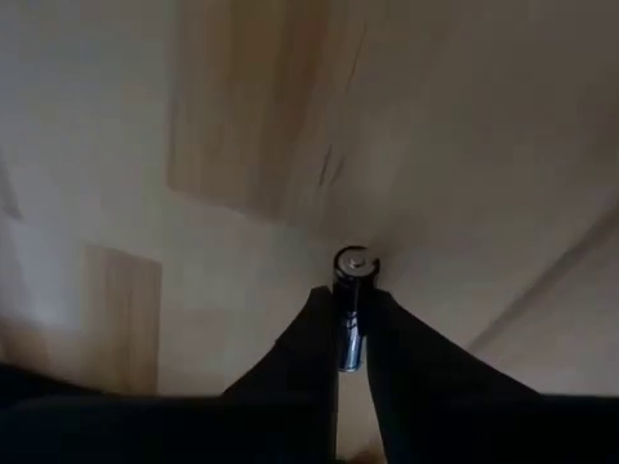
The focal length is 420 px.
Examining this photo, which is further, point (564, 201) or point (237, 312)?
point (237, 312)

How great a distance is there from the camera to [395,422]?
0.076 meters

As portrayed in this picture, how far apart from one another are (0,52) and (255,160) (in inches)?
2.18

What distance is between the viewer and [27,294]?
0.459ft

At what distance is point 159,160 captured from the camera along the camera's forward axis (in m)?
0.096

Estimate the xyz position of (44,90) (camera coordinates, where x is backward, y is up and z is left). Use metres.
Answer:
(-0.088, 0.030, 0.056)

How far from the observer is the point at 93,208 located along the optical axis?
109mm

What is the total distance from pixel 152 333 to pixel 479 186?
11.4 centimetres

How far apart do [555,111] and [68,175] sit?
0.108 metres

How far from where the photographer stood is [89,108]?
3.53 inches

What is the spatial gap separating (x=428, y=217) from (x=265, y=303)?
5.5 centimetres

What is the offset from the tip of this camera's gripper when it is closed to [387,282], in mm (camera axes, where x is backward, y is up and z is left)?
(-1, 7, -10)

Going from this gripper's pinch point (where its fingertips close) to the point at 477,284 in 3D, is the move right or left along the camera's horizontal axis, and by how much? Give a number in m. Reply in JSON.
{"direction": "right", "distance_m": 0.033}

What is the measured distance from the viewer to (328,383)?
2.43 inches

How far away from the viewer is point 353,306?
0.344 feet

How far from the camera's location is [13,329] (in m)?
0.156

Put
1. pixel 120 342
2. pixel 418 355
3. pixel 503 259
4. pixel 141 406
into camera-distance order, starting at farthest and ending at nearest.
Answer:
pixel 120 342
pixel 503 259
pixel 418 355
pixel 141 406

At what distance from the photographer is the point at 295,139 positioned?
0.087m

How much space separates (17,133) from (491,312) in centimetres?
12.6

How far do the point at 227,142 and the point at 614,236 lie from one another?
8.7 cm

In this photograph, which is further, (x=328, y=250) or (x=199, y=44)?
(x=328, y=250)

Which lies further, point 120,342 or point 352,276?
point 120,342

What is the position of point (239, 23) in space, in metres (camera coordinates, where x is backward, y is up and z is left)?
(-0.074, 0.037, 0.012)

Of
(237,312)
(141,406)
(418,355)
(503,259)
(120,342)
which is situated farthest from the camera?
(120,342)

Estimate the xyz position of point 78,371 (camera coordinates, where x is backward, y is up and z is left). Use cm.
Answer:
(-17.2, -5.8, 9.6)

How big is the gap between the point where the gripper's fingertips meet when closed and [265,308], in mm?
29

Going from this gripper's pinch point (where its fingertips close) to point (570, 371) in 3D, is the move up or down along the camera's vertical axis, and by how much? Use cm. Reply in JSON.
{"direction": "down", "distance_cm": 2.2}
